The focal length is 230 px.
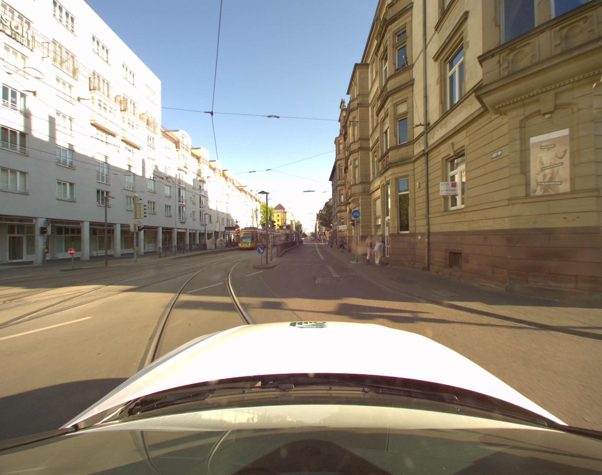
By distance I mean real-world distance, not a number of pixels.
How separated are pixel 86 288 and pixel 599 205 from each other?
12846mm

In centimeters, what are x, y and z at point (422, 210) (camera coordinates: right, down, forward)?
(562, -122, 1078)

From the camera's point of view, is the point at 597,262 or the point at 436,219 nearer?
the point at 597,262

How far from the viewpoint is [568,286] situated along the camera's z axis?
5219 millimetres

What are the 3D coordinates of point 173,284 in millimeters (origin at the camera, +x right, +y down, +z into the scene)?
(-3936, 1434, 6753)

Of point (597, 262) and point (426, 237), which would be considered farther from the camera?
point (426, 237)

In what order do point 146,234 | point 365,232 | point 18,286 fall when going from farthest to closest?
point 146,234, point 365,232, point 18,286

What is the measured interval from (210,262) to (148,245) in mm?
19507

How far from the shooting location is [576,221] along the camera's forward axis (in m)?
5.22

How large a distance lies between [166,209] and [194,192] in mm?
8149

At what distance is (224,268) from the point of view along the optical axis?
425 inches

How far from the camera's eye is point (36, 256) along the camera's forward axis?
62.8 ft

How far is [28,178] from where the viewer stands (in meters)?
16.2

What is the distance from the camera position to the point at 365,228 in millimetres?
19921

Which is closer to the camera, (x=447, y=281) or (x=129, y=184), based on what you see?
(x=447, y=281)

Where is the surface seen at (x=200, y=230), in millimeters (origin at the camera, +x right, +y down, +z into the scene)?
(-19163, -956, 41246)

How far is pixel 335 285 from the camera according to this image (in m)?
7.05

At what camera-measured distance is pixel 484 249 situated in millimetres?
7004

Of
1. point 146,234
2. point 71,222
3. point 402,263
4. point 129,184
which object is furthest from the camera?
point 146,234

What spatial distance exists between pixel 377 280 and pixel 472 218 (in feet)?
12.5

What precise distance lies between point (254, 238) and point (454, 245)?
95.0 ft

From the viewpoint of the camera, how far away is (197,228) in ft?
132

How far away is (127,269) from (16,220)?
1657 centimetres
